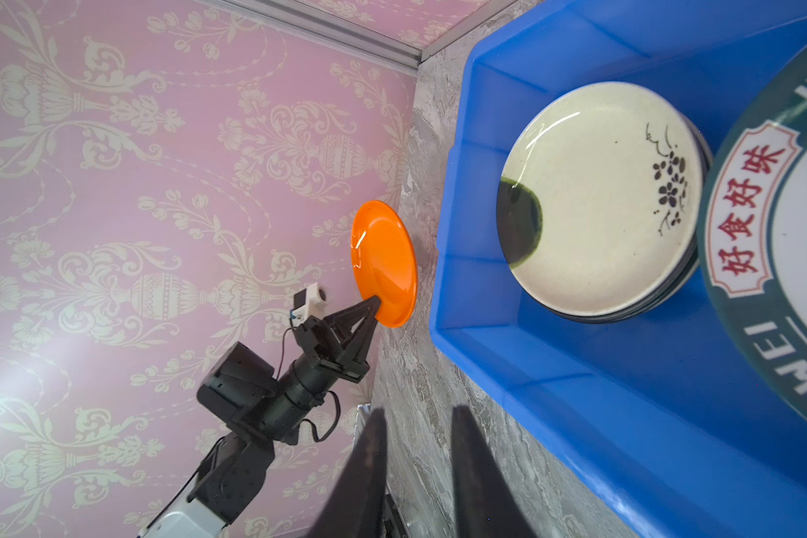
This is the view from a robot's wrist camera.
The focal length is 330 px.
**Tell me the sideways distance I'd have to cover to line up with the orange plate at (383, 253). Give it in centimetres. A rough figure will do.**
Left 4 centimeters.

**What direction, left or right, puts the gripper in line with the cream plate at (598, 198)?**
Right.

**Could you work out how far sideways the hand needs to shift to line up with the blue bin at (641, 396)? Give it in centimetres. A rough figure will do.**
Right 15 centimeters.

**Tell me whether the lettered plate at (791, 227) is left or right of the end effector.**
Right.

**How far forward along the tool axis does the cream plate at (598, 198) sit relative to the gripper's fingertips? Give it in centimetres. A rough figure will do.**
Approximately 16 centimeters.

